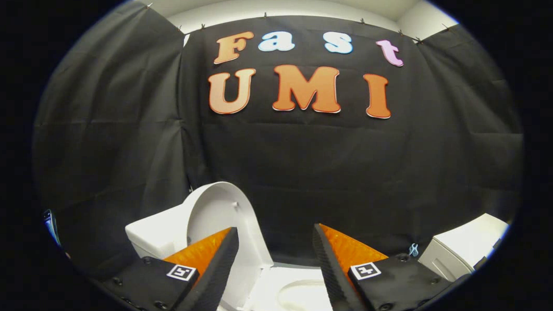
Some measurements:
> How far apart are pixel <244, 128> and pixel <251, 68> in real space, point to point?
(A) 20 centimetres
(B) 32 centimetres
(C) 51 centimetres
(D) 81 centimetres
(C)
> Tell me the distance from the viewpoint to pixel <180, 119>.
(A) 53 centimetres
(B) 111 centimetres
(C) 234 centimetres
(B)
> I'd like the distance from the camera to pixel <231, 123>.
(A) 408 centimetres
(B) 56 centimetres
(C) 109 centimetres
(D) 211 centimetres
(C)
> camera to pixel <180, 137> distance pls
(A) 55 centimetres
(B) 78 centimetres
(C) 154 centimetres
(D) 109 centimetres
(D)
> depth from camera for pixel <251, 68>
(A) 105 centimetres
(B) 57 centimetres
(A)
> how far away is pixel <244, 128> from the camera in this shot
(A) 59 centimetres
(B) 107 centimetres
(B)
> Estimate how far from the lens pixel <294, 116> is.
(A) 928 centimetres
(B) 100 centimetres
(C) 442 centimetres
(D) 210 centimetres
(B)
